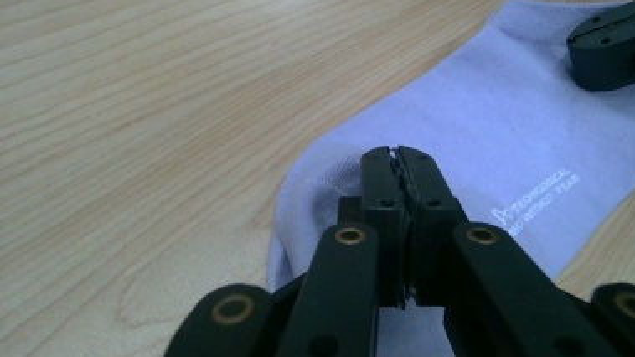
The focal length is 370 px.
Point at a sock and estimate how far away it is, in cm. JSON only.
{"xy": [547, 148], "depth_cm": 13.0}
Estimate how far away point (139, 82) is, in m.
0.13
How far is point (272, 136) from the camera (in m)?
0.13
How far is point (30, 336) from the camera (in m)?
0.09
